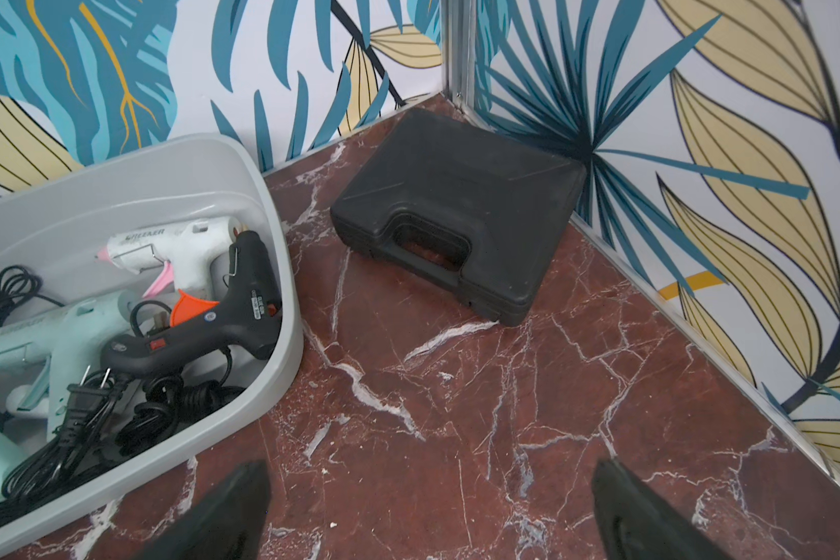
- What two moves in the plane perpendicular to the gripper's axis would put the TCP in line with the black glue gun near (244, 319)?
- 18.3 centimetres left / 9.4 centimetres down
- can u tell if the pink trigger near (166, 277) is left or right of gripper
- left
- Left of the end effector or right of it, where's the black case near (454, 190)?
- right
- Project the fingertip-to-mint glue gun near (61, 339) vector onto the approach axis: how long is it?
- 20.8 centimetres
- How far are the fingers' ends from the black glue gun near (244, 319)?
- 30.3 centimetres
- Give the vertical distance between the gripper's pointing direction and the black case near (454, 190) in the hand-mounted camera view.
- 0.6 centimetres up
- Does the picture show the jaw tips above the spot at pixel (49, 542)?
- yes
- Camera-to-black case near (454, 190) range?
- 36.7 centimetres
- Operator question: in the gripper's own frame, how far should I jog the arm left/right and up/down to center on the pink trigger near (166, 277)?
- 29.9 centimetres left / 8.1 centimetres down
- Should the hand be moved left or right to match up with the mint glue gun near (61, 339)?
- left
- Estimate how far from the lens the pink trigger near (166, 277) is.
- 38.9 centimetres
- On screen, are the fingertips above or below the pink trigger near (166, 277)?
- below
